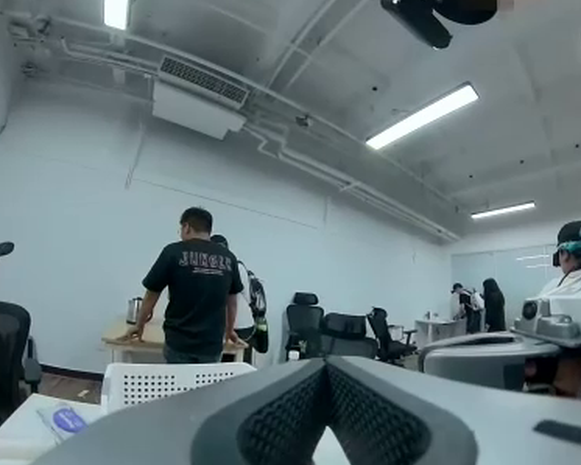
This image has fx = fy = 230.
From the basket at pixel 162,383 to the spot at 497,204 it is 6.67 metres.
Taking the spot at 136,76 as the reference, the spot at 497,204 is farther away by 2.00 metres.
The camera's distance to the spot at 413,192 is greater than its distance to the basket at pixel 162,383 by 3.95 metres.
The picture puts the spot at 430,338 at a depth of 4.09 metres.
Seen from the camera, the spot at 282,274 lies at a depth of 3.20 metres.
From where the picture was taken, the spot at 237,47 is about 2.16 metres away.
